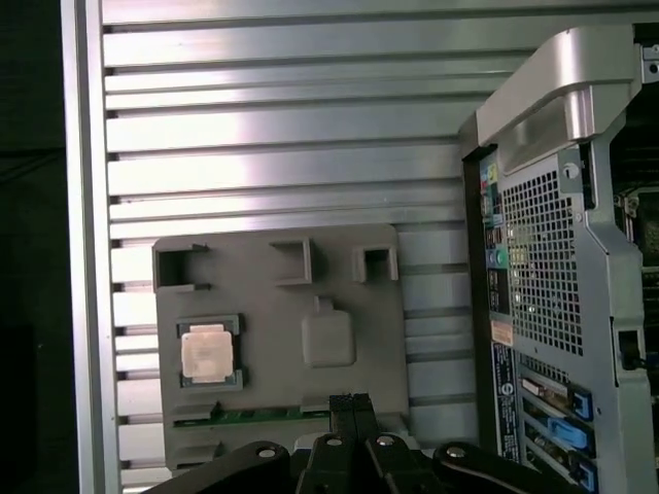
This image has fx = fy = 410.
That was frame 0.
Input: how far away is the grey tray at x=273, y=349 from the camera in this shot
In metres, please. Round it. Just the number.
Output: 0.36
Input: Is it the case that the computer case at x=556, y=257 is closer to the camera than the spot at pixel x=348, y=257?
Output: yep
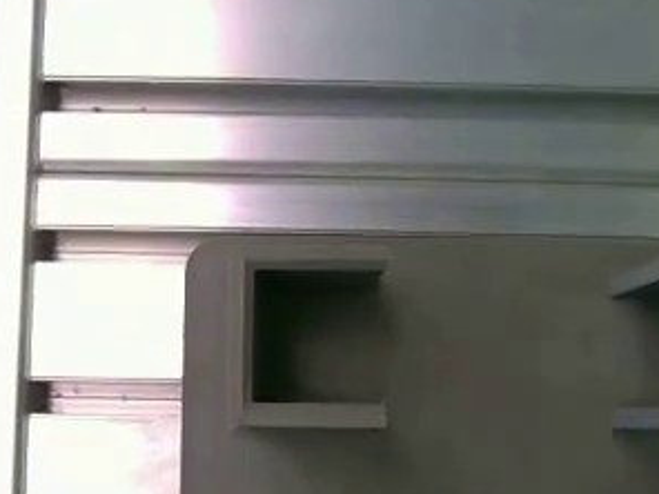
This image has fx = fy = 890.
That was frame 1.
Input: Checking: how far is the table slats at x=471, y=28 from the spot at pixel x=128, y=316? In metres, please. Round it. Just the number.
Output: 0.12
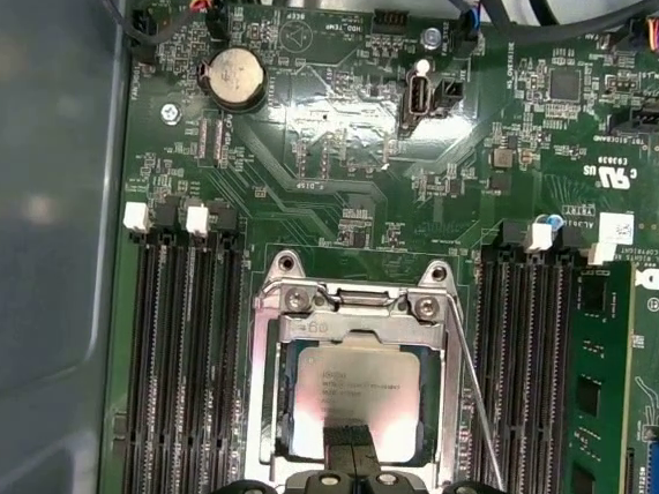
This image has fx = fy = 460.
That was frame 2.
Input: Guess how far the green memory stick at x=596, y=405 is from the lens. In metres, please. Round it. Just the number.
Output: 0.15
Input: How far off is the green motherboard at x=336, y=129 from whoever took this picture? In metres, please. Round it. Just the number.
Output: 0.17
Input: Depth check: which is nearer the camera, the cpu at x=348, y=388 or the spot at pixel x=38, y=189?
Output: spot at pixel x=38, y=189
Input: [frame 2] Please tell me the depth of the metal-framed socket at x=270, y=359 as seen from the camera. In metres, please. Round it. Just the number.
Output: 0.16
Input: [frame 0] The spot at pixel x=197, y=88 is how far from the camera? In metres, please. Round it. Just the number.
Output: 0.38
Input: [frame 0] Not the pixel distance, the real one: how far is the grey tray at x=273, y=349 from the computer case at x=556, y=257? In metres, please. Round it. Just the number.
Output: 0.24
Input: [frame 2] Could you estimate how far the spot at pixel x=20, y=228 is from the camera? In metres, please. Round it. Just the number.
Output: 0.12
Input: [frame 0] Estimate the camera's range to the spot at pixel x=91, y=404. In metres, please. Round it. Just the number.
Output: 0.36
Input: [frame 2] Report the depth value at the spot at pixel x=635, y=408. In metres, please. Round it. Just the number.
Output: 0.17
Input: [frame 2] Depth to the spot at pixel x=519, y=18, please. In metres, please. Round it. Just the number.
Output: 0.19
